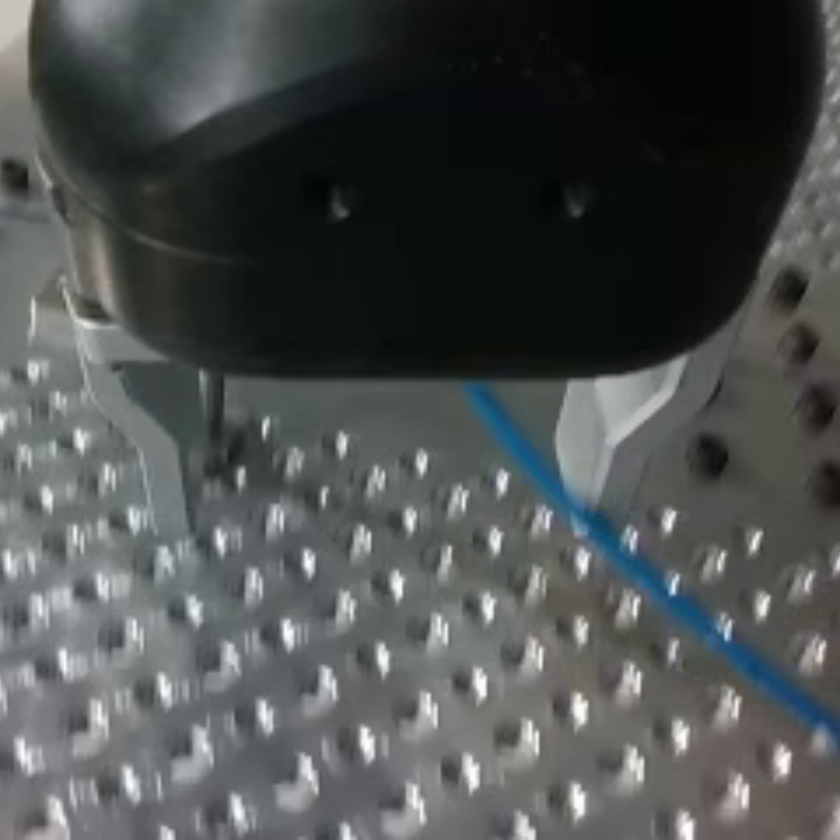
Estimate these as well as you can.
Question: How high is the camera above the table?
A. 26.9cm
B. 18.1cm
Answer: B. 18.1cm

